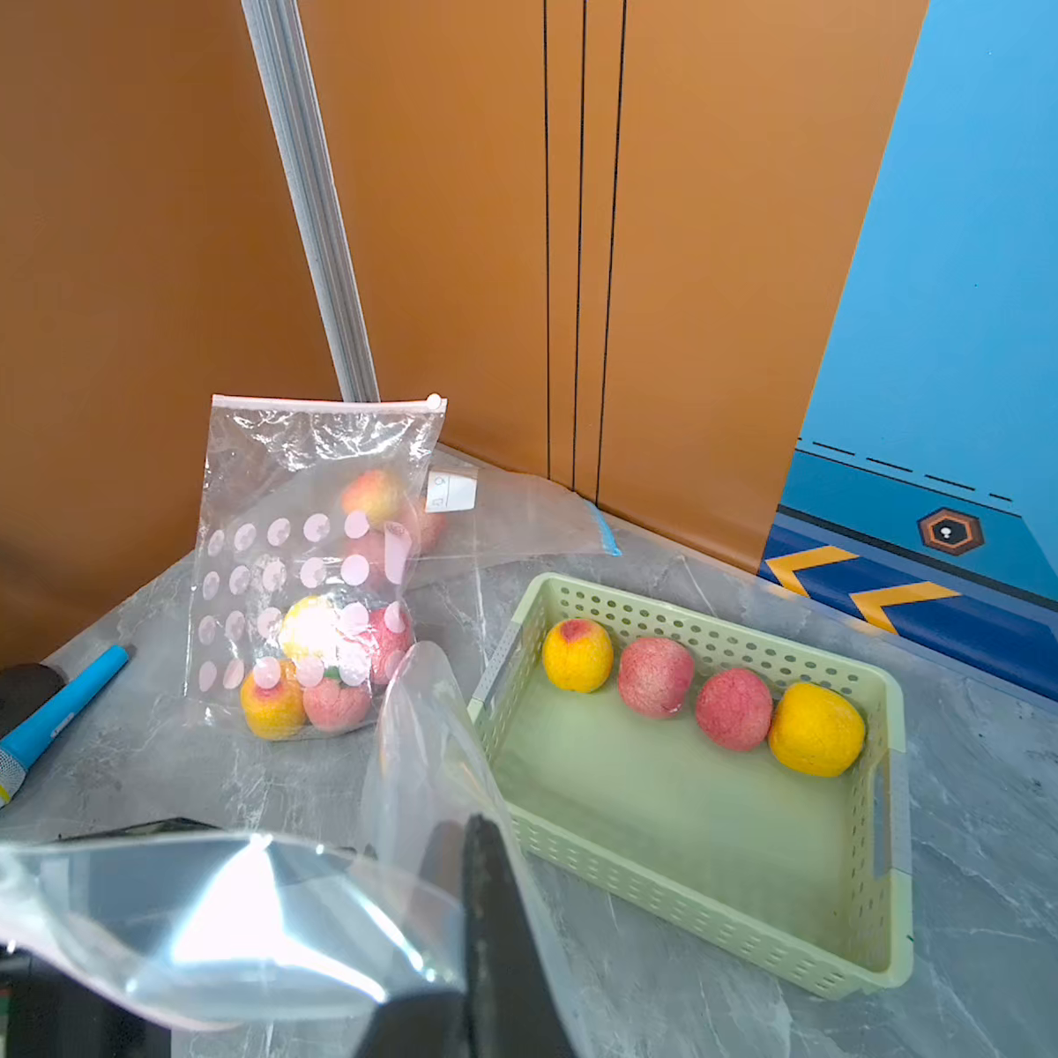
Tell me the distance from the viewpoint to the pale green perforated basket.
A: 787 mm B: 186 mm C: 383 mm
C
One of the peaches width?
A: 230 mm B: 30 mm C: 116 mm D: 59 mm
D
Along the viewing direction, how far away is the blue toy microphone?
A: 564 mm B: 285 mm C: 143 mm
A
